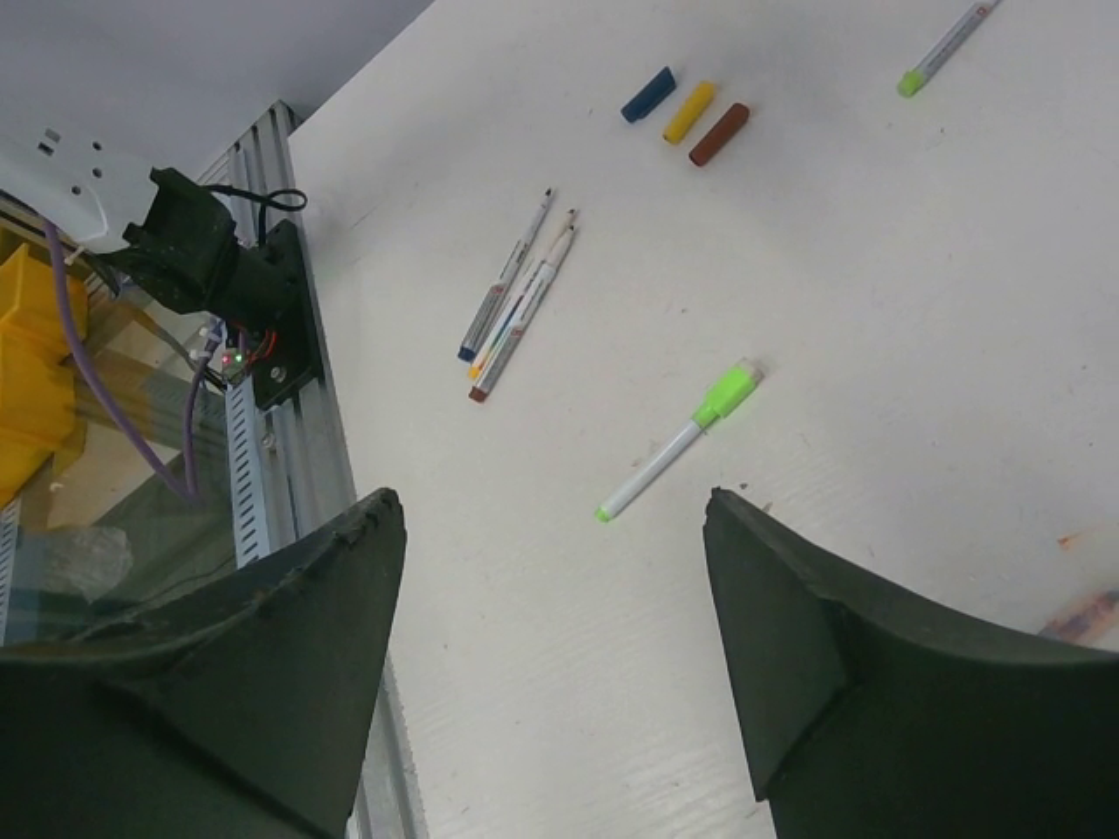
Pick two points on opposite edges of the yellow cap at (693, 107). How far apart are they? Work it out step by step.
Physical span ~ 4.5 cm
Edges: (668, 142), (712, 83)
Apparent span = sqrt((712 - 668)**2 + (142 - 83)**2) = 74 px
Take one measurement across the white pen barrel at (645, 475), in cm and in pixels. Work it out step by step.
Physical span ~ 6.7 cm
Edges: (605, 514), (697, 425)
Apparent span = sqrt((697 - 605)**2 + (514 - 425)**2) = 128 px
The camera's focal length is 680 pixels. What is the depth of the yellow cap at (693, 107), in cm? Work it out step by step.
Distance from the camera = focal length * physical span / apparent span = 680 * 4.5 / 74 = 41.4 cm
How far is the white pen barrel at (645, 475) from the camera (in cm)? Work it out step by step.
Distance from the camera = focal length * physical span / apparent span = 680 * 6.7 / 128 = 35.6 cm
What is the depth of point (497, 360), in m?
0.438
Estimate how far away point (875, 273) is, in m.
0.336
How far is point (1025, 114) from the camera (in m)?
0.325
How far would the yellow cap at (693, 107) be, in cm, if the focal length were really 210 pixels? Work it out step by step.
Distance from the camera = focal length * physical span / apparent span = 210 * 4.5 / 74 = 12.8 cm
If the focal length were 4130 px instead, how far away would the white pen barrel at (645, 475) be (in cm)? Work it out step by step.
Distance from the camera = focal length * physical span / apparent span = 4130 * 6.7 / 128 = 216.2 cm
